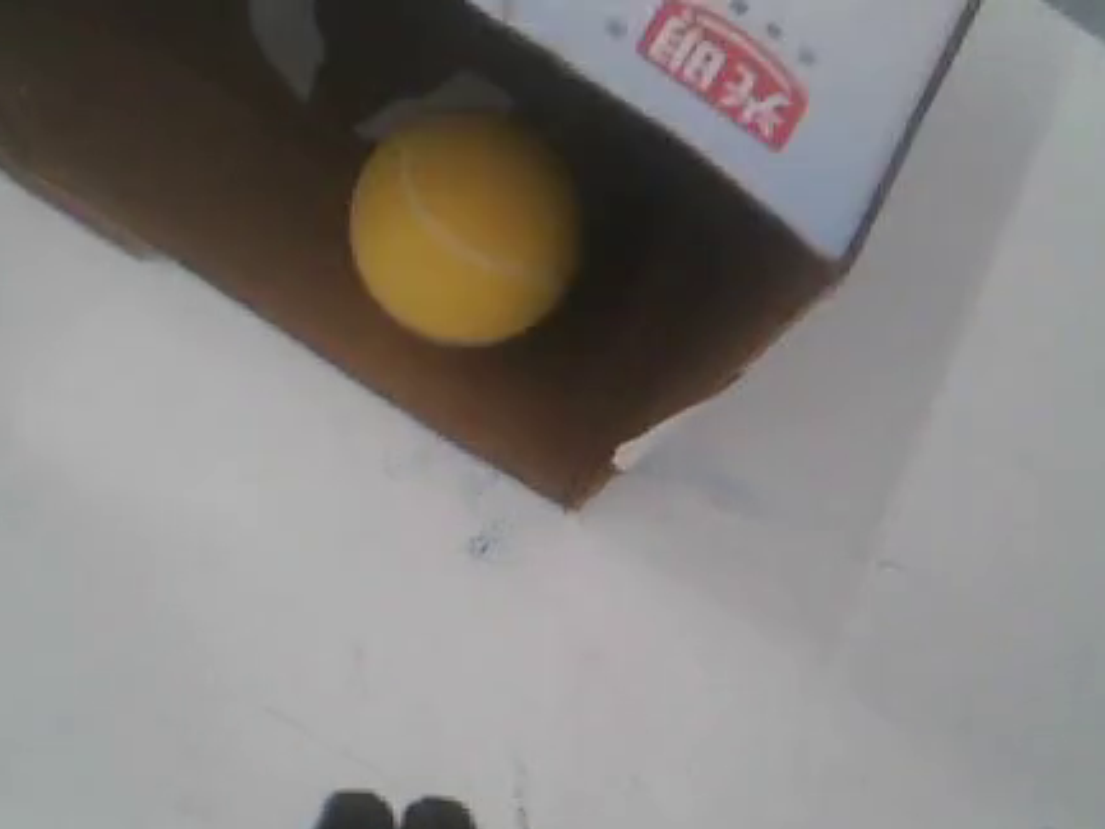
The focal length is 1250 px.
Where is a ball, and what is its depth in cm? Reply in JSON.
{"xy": [465, 215], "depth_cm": 29.7}
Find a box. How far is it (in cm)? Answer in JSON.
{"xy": [733, 133], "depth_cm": 21.7}
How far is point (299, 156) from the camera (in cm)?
34.3
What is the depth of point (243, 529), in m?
0.310
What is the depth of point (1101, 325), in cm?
41.3
